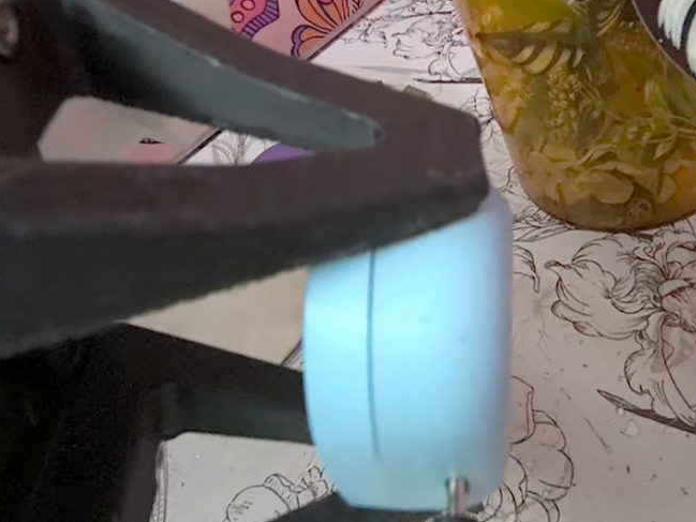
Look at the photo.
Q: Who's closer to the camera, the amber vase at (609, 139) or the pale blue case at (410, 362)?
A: the pale blue case
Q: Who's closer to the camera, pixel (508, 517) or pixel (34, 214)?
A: pixel (34, 214)
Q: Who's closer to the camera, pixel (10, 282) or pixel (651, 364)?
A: pixel (10, 282)
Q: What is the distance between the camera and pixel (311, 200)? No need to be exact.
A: 82 mm
